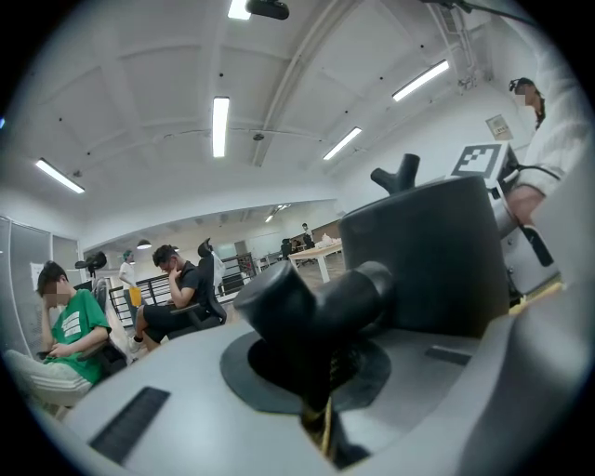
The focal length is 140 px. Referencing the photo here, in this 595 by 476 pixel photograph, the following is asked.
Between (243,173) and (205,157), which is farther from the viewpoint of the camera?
(243,173)

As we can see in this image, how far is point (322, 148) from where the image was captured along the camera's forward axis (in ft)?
12.045

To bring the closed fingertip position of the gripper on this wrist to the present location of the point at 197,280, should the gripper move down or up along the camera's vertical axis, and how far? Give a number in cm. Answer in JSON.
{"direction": "down", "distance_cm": 30.5}

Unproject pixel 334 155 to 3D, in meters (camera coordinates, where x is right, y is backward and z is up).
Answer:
(1.145, -4.047, 2.649)

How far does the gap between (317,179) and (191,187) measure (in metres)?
3.911

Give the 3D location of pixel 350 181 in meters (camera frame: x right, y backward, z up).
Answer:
(1.841, -4.558, 1.983)

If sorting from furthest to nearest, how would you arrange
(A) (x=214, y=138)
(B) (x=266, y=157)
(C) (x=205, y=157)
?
1. (B) (x=266, y=157)
2. (C) (x=205, y=157)
3. (A) (x=214, y=138)

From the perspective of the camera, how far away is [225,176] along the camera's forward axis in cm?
336.0

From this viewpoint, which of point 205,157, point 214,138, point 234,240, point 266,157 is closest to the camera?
point 214,138

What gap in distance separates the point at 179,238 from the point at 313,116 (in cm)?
578.9

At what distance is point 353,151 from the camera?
3654 mm

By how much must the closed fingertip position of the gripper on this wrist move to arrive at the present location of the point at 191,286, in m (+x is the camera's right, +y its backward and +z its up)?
(-0.867, -0.828, -0.341)

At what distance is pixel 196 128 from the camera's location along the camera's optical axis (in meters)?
2.058

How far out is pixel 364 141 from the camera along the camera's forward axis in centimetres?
345.3

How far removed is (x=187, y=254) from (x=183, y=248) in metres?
0.260

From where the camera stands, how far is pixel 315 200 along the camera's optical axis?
457.5cm

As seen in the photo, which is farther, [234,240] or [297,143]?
[234,240]

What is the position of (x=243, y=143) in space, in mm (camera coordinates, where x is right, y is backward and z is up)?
(-1346, -2900, 2302)

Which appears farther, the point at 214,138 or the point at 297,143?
the point at 297,143

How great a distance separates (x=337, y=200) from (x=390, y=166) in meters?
2.287

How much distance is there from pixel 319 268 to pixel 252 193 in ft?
9.511

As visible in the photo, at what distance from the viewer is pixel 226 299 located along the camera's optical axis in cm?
297.6

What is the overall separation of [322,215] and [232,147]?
4374mm

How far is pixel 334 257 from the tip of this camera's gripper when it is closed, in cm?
542.6

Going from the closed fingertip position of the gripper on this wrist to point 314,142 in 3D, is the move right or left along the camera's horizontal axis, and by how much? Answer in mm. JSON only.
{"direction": "right", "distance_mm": 438}

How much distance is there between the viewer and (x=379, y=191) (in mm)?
3817

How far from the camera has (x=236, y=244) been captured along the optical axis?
4.790m
